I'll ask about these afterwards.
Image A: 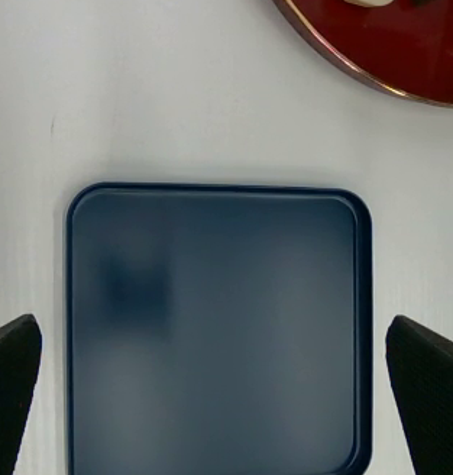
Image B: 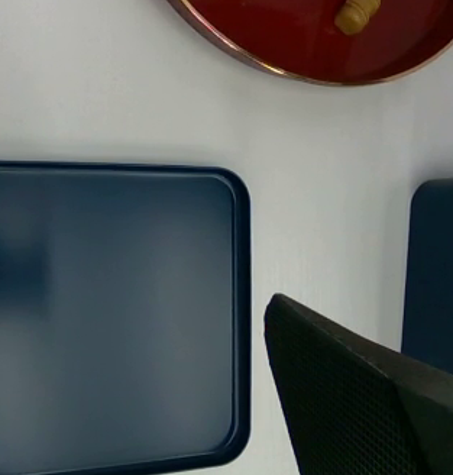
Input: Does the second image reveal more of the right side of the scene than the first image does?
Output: Yes
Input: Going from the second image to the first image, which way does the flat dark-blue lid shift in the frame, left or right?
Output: Right
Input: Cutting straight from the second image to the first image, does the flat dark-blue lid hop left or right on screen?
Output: Right
